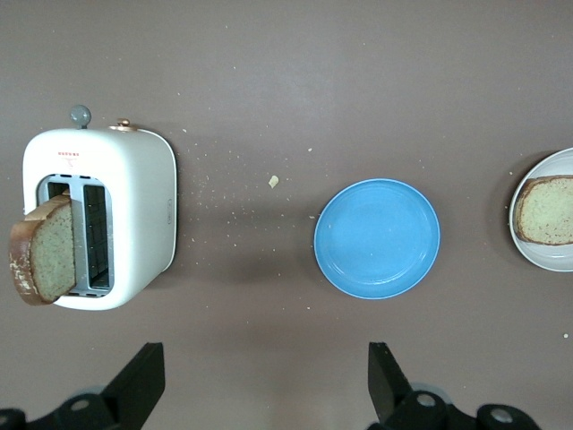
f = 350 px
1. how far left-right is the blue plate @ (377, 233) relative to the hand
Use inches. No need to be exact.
6 in right
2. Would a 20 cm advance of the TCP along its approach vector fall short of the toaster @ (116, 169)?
yep
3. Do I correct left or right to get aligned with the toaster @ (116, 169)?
left
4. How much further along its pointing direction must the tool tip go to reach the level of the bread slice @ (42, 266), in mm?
~196 mm
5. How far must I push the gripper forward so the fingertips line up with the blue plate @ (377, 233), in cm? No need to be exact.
~40 cm
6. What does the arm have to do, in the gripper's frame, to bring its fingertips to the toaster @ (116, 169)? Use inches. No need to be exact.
7 in left, 4 in up and 9 in forward
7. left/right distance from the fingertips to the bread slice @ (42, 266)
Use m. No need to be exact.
0.25 m left
